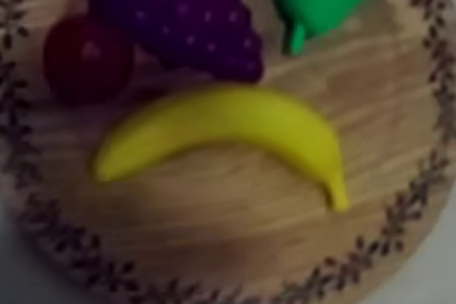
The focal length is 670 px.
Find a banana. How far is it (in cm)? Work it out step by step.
Position in the image: (227, 113)
Edges: (117, 126), (338, 153)
Apparent size = √((338 − 117)² + (153 − 126)²) = 223 px
Physical size ≈ 12.3 cm
Distance = focal length × physical size / apparent size = 670 × 12.3 / 223 = 37.0 cm
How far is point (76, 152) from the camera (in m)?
0.351
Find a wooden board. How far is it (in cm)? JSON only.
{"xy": [206, 235], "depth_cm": 37.4}
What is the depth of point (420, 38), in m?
0.422
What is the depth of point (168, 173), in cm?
36.9
